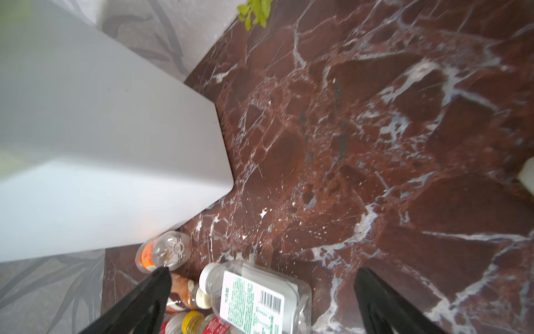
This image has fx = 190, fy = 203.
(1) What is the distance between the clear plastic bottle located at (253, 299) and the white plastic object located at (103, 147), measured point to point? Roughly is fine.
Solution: I get 219 mm.
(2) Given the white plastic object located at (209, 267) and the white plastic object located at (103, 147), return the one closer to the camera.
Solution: The white plastic object located at (103, 147) sits closer.
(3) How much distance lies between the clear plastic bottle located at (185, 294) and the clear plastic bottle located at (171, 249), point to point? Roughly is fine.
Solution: 76 mm
